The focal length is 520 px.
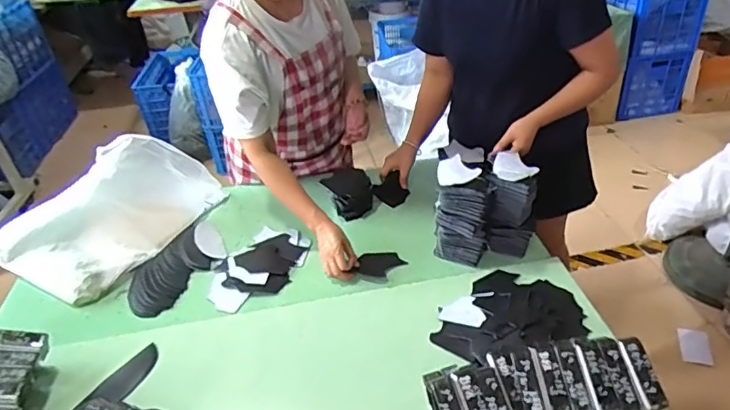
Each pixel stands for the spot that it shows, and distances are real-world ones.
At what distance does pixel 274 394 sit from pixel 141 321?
35.0 centimetres

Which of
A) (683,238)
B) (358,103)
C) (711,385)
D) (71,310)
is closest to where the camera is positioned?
(71,310)

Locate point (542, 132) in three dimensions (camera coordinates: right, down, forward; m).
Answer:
(0.438, -0.179, 1.236)

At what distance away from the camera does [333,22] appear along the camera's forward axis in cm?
132.9

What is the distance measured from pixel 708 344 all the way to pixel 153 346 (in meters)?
1.780

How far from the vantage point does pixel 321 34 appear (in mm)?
1309

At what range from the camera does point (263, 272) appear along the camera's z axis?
1.177m

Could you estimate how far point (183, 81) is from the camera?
2752 millimetres

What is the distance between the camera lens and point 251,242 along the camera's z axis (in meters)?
1.292

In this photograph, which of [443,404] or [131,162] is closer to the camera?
[443,404]

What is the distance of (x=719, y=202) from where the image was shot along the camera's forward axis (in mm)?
1962

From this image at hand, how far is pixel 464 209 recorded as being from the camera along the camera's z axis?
106.8 cm

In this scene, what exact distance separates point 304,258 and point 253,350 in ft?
0.880

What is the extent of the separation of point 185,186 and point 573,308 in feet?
3.204

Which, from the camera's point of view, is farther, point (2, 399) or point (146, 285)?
point (146, 285)

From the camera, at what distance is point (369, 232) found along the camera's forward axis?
1331 mm

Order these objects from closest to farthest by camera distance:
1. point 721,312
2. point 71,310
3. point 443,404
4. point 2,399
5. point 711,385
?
point 443,404 < point 2,399 < point 71,310 < point 711,385 < point 721,312

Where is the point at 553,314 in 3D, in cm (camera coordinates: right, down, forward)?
(36.7, 21.3, 97.2)

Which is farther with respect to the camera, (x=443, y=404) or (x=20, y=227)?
(x=20, y=227)

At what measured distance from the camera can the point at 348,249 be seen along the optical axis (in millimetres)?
1149

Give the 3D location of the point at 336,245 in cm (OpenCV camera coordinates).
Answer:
(-5.9, 8.9, 113.7)

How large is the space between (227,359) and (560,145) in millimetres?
918

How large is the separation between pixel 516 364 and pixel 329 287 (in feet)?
1.515
